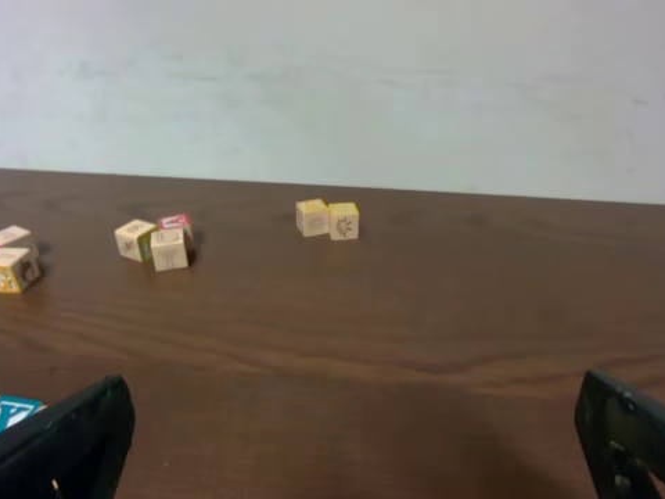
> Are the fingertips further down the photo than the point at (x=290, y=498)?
No.
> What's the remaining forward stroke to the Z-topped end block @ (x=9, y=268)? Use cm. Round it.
About 27 centimeters.
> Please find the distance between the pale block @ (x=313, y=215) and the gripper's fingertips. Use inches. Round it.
16 inches in a straight line.
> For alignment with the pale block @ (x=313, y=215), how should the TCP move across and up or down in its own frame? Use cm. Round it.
Move the gripper 4 centimeters left and 10 centimeters down.
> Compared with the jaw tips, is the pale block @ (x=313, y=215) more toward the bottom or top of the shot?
The pale block @ (x=313, y=215) is closer to the top edge than the jaw tips.
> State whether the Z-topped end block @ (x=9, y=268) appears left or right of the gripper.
I'd say left.
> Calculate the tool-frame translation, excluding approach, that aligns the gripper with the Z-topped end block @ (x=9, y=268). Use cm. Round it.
Move 29 centimeters left and 11 centimeters down.
